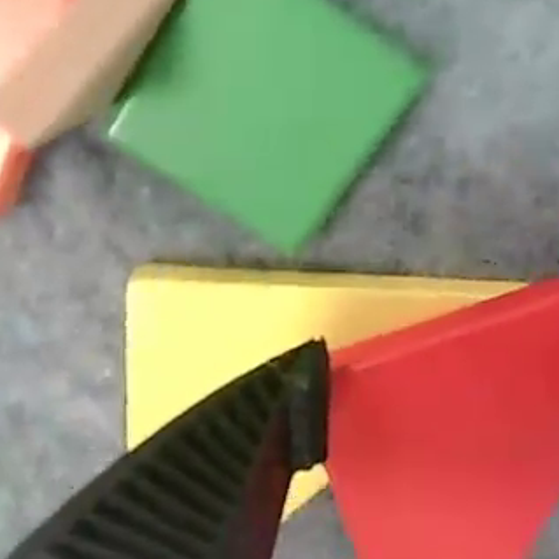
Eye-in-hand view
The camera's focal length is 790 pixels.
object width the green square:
3 centimetres.
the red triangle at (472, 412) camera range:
12 centimetres.
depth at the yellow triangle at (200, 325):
12 centimetres.
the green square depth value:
11 centimetres.
